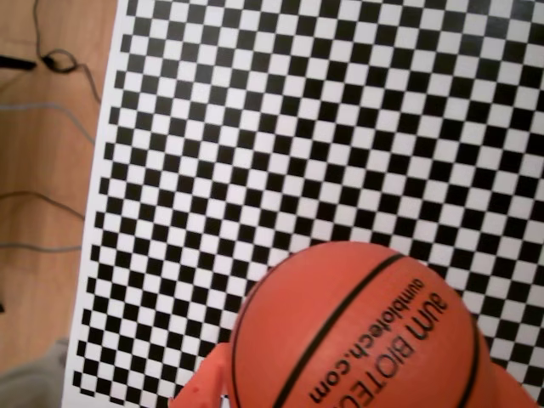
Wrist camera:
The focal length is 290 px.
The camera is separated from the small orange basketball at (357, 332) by 2 inches.
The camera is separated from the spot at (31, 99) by 27 inches.
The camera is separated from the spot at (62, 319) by 27 inches.
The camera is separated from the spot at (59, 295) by 27 inches.
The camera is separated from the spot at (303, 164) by 4 inches.
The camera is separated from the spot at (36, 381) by 19 inches.
